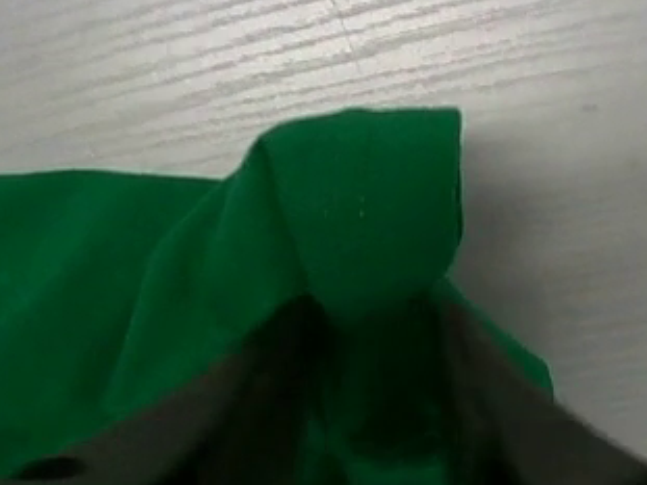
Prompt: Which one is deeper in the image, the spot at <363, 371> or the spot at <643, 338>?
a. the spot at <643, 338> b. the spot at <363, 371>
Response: a

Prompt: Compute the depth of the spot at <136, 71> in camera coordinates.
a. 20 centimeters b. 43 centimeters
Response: a

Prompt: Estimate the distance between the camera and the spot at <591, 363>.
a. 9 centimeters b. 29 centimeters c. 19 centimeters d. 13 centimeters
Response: c

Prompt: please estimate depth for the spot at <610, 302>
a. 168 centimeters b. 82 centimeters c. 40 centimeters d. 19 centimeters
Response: d

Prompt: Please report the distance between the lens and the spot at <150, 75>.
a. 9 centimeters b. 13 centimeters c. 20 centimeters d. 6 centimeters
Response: c

